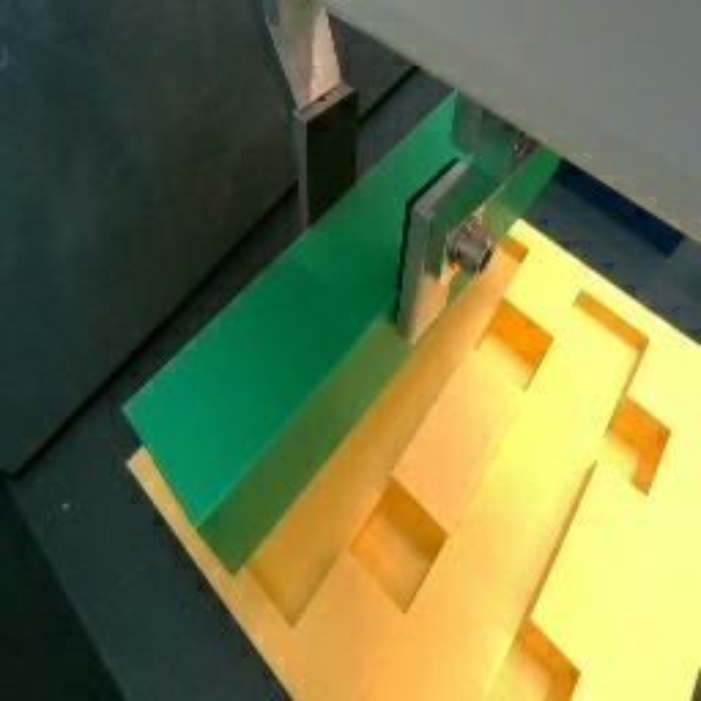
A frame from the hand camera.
Prompt: Depth estimate for the board at (507, 538), please.
Response: Roughly 19.8 cm.

Prompt: am i right that point (67, 401) is further from camera than the bar at (324, 329)
Response: yes

Prompt: Please verify whether the lens is less than 21 cm from point (258, 390).
Response: yes

Prompt: Which of point (346, 444) and point (124, 53) is at the greater distance from the camera?
Response: Farther: point (124, 53)

Prompt: Estimate the distance that separates point (346, 444) and the board at (507, 538).
Response: The distance is about 8.3 cm.

